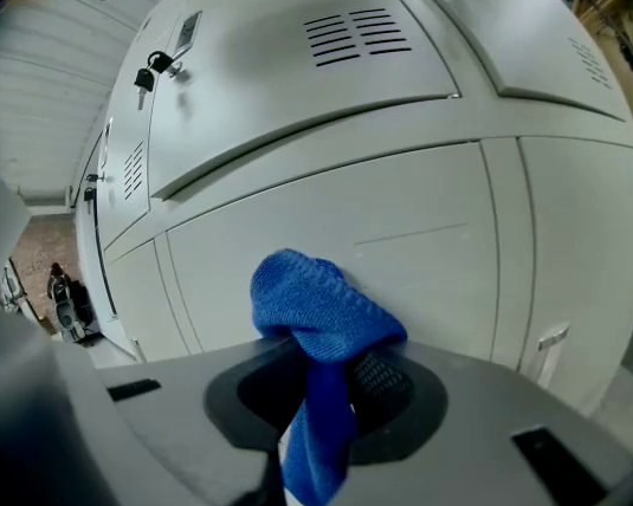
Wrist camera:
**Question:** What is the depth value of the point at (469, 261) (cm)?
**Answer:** 8.3 cm

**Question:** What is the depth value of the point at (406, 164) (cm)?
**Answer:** 8.5 cm

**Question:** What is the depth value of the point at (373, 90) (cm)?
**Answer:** 7.9 cm

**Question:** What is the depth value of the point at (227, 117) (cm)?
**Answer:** 10.3 cm

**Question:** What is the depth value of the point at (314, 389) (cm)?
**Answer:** 9.1 cm

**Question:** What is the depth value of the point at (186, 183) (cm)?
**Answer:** 13.3 cm

